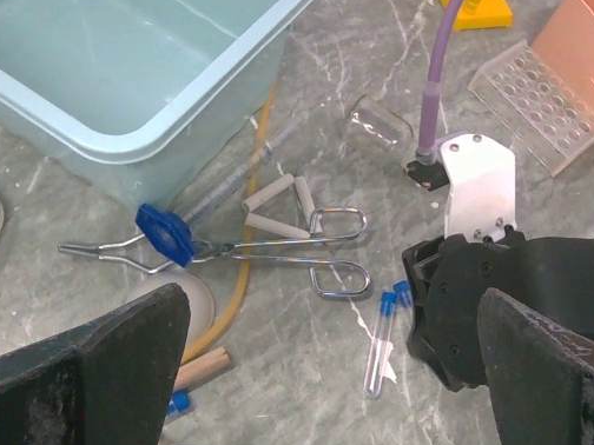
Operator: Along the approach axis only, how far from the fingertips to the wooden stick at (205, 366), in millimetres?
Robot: About 75 mm
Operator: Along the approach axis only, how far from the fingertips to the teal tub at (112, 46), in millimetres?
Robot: About 345 mm
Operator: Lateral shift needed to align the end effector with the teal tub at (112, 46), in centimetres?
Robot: 21.8 cm to the left
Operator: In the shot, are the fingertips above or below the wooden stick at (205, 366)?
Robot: Above
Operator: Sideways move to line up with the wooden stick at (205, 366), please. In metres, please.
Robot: 0.100 m to the left
